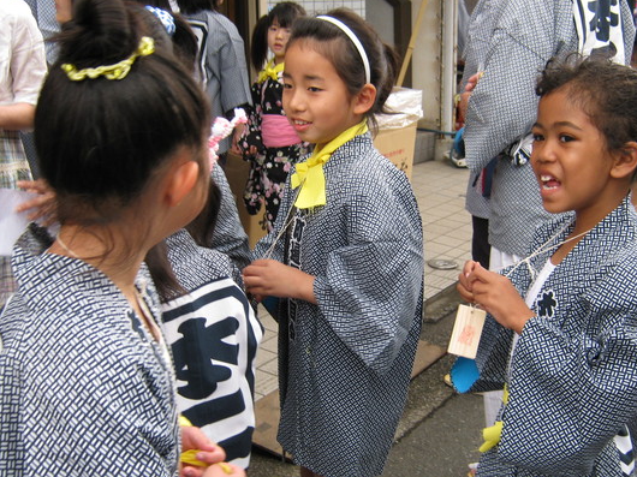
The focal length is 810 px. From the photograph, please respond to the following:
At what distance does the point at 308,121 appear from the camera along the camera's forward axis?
2.16 m

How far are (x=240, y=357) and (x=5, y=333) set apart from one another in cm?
56

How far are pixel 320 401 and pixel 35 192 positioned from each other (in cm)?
109

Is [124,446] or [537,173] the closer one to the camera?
[124,446]

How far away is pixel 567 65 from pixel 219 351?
1123 mm

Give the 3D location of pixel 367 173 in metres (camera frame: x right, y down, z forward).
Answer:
(0.13, -0.17, 2.14)

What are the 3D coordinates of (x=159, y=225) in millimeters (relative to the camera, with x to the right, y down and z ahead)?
(-241, -20, 1226)

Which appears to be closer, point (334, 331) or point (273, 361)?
point (334, 331)

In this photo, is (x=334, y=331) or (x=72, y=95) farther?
(x=334, y=331)

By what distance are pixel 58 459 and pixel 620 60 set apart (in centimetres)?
267

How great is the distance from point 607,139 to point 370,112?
663 mm

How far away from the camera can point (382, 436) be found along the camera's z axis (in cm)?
221

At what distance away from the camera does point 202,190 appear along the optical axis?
1.28m

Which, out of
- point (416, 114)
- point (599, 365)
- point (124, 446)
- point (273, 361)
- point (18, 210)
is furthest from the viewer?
point (416, 114)

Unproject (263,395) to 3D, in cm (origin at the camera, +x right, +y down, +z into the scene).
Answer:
(-25, 71, 366)

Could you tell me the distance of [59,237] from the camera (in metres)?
1.18

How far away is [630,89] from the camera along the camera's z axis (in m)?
1.91

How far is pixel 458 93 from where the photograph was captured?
8474 mm

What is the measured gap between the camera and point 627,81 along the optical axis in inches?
75.4

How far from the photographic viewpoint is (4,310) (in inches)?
47.9

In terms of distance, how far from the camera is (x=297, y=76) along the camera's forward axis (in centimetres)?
217

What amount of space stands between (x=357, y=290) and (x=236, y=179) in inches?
121

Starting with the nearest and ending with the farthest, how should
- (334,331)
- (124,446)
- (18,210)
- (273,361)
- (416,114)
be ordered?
(124,446)
(18,210)
(334,331)
(273,361)
(416,114)
